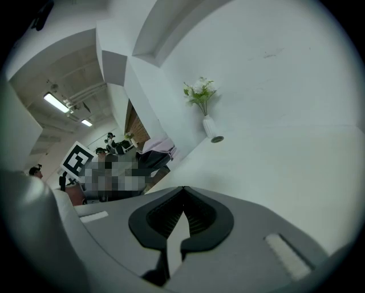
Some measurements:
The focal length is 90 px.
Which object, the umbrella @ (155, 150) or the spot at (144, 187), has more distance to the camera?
The umbrella @ (155, 150).
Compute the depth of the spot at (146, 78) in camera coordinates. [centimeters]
44.9 cm.
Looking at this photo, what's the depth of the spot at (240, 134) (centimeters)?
35.4 cm.
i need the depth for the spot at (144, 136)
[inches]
71.0 in.
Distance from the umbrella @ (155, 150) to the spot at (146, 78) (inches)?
20.5 in.
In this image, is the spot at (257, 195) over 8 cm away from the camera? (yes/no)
Yes.
